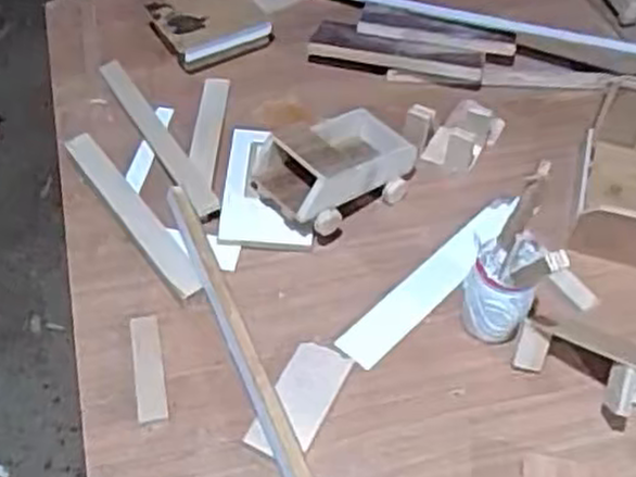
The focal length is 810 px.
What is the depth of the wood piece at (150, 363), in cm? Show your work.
Edge pixels: (143, 316), (153, 423)
Real size ≈ 10.4 cm
Size in pixels = √((153 − 143)² + (423 − 316)²) = 107 px
Depth = focal length × real size / size in pixels = 810 × 10.4 / 107 = 78.7 cm
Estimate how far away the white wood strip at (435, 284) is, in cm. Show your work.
Edge pixels: (347, 356), (515, 200)
Real size ≈ 24.5 cm
Size in pixels = √((515 − 347)² + (356 − 200)²) = 229 px
Depth = focal length × real size / size in pixels = 810 × 24.5 / 229 = 86.7 cm
